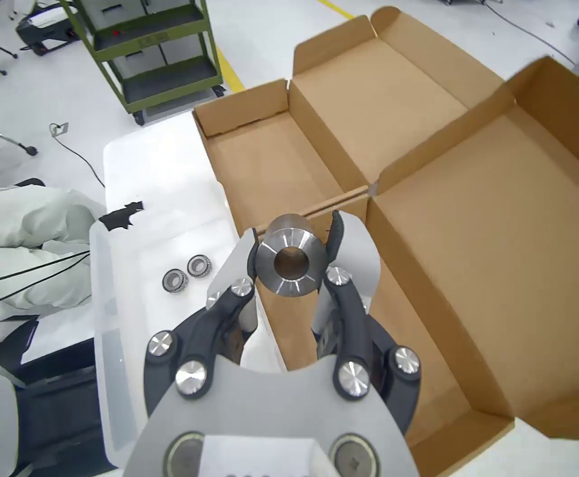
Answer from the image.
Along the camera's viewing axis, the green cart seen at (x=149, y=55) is 129.9 cm out.
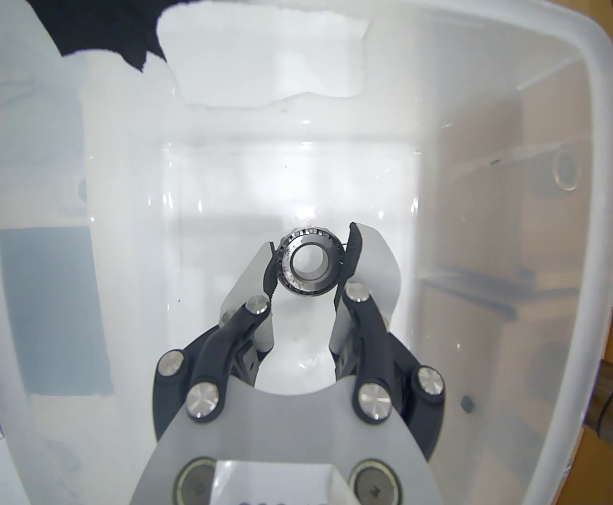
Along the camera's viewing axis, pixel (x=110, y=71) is 7.6 cm out.
